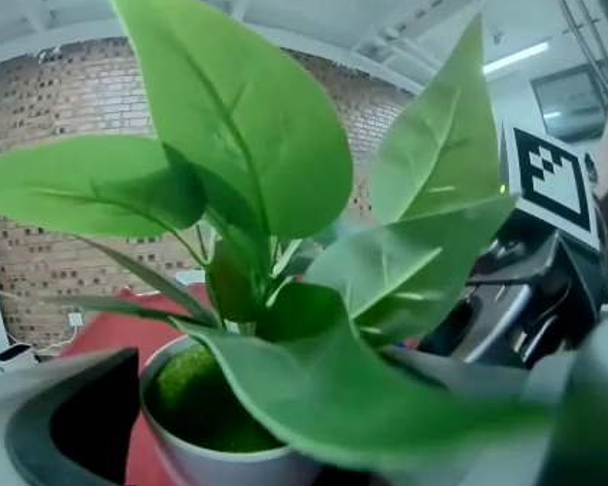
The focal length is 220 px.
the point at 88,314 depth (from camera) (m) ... 1.05
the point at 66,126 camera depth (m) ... 0.89
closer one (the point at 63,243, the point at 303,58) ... point at 63,243
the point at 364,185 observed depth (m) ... 2.35
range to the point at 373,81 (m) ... 2.53
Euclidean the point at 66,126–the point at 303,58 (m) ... 2.37
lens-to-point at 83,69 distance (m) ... 0.89
